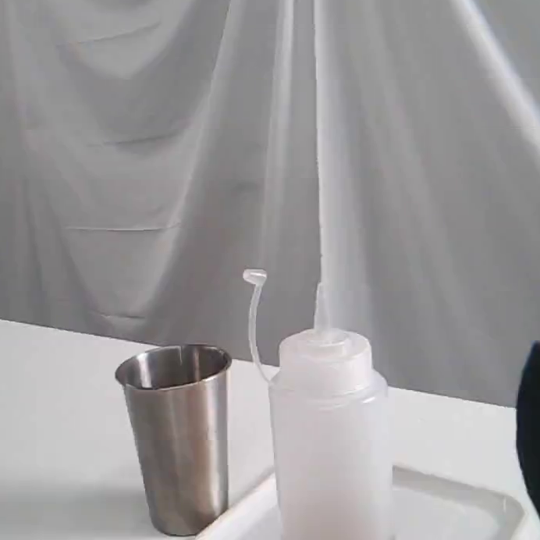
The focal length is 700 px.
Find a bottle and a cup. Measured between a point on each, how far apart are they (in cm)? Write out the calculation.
Bottle: at (328, 389), depth ≈ 38.4 cm
Cup: at (172, 413), depth ≈ 47.9 cm
Gap across the image ≈ 10.0 cm
Depth gap = 47.9 - 38.4 = 9.5 cm
Straight-line distance = sqrt(gap across the image^2 + depth gap^2) = sqrt(10.0^2 + 9.5^2) = 13.8 cm
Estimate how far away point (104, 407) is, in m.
0.751
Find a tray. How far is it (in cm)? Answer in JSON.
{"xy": [445, 509], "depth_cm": 54.6}
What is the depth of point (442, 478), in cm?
58.5
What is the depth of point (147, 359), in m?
0.543
